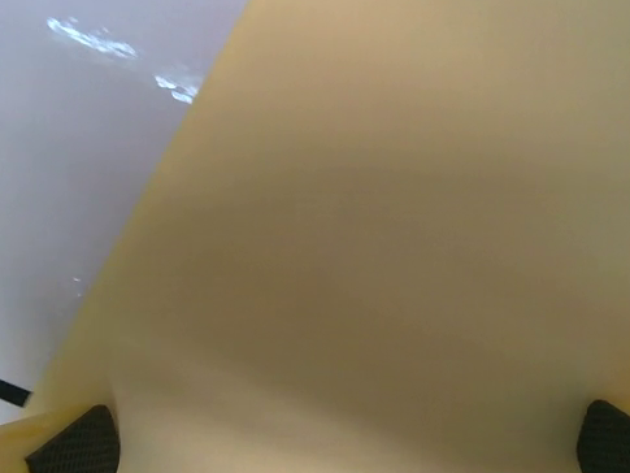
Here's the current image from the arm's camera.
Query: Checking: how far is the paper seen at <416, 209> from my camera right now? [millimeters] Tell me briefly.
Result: Measured from the camera, the paper seen at <416, 209> is 85 mm away.
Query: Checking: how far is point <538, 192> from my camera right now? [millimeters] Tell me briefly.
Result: Measured from the camera, point <538, 192> is 83 mm away.
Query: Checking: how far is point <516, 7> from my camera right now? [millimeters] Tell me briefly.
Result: Measured from the camera, point <516, 7> is 77 mm away.
